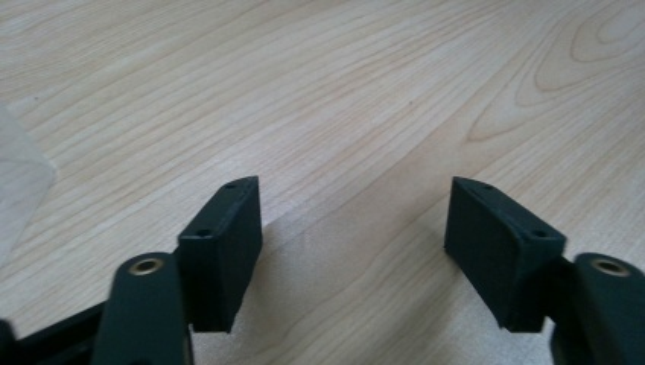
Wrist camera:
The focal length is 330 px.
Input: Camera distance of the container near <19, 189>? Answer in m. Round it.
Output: 0.12 m.
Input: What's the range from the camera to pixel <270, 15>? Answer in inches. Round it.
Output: 6 in.
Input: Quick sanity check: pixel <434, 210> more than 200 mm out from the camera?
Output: No.
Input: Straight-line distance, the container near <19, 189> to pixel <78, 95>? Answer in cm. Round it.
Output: 5 cm.
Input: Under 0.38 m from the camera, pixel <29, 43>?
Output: Yes.
